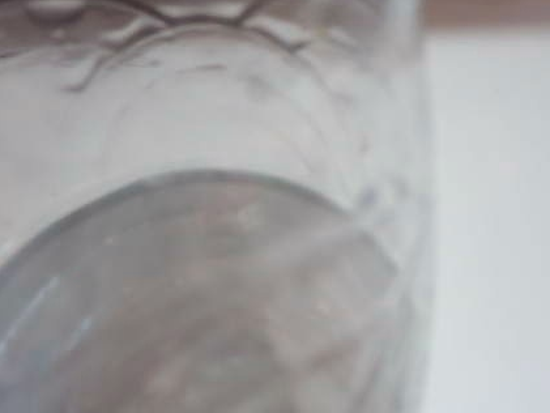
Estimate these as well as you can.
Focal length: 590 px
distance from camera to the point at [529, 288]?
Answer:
9.0 inches.
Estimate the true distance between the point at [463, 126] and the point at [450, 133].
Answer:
0.4 inches.
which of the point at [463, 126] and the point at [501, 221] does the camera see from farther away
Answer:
The point at [463, 126].
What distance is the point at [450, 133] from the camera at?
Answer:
12.9 inches.
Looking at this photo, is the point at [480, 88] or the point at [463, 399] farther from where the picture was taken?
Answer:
The point at [480, 88].
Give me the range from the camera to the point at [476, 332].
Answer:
8.5 inches.
